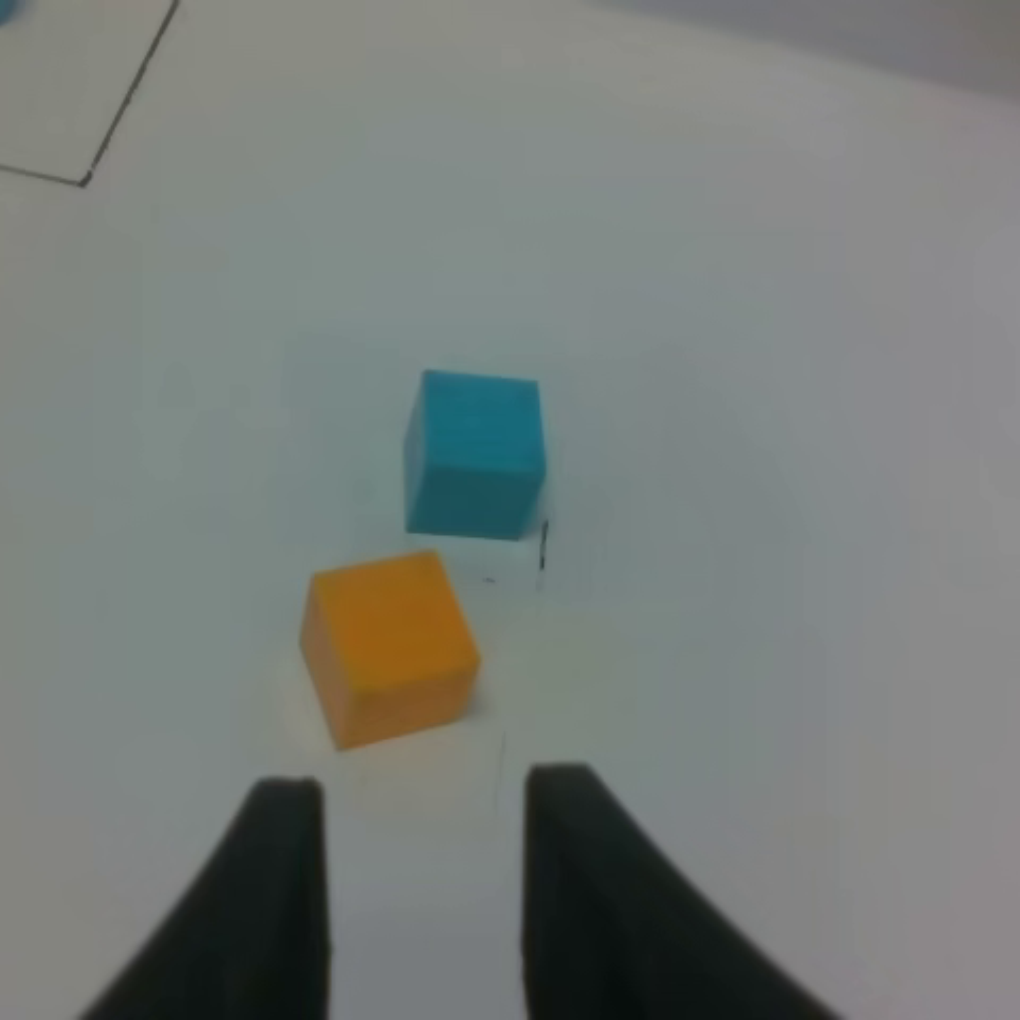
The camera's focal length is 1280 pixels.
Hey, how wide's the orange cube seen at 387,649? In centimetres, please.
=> 5.0 cm
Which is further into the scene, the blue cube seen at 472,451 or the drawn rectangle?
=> The drawn rectangle
